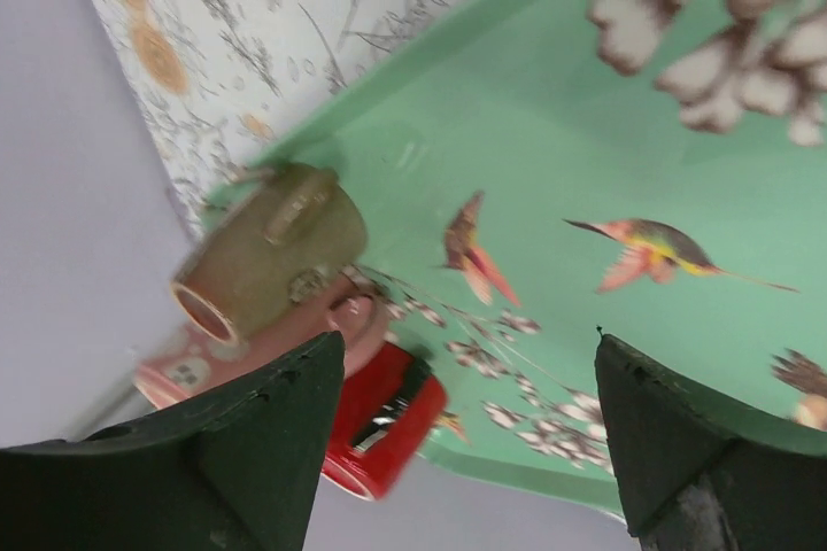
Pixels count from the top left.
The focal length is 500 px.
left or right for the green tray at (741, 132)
Right
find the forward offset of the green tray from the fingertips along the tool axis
~4.6cm
